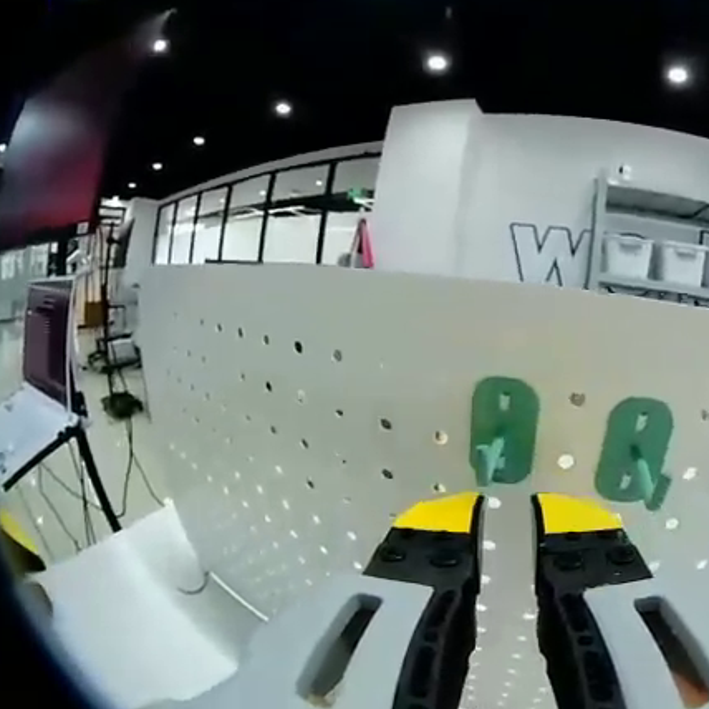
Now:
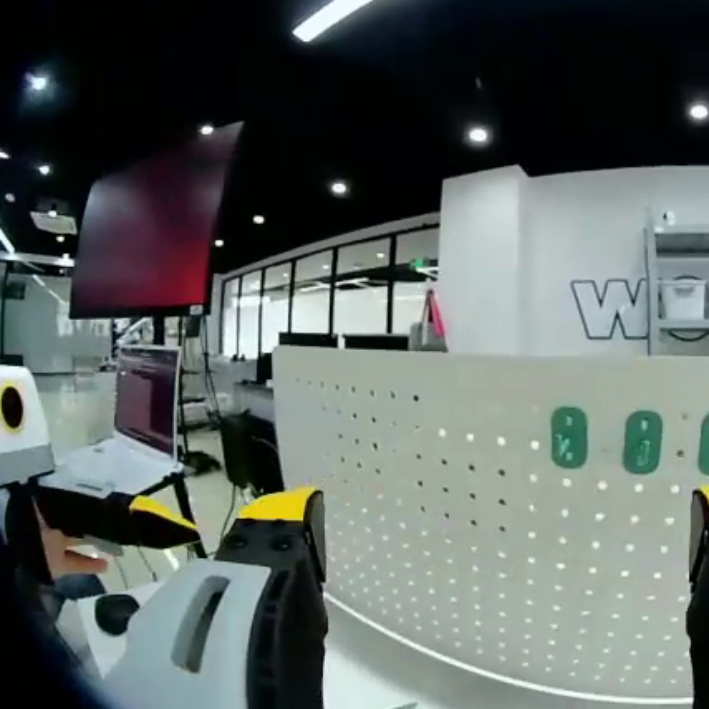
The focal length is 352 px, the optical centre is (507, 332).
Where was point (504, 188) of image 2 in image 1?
[455, 121]
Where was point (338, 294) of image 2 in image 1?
[272, 221]
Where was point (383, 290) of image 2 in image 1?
[316, 219]
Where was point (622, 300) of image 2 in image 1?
[562, 249]
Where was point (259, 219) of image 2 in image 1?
[199, 140]
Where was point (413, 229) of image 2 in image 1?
[354, 156]
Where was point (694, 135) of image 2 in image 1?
[669, 101]
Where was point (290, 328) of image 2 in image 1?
[220, 256]
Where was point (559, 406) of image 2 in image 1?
[490, 376]
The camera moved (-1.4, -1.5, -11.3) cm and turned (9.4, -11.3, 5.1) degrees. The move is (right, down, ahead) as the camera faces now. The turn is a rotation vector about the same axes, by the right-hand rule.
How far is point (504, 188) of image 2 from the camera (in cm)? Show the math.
Same point in image 1: (455, 121)
Lens distortion: too large to triangulate
Depth by eye ≈ 262.8 cm
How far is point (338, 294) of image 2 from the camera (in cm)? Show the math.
Same point in image 1: (272, 221)
Lens distortion: too large to triangulate
Depth by eye ≈ 430.8 cm
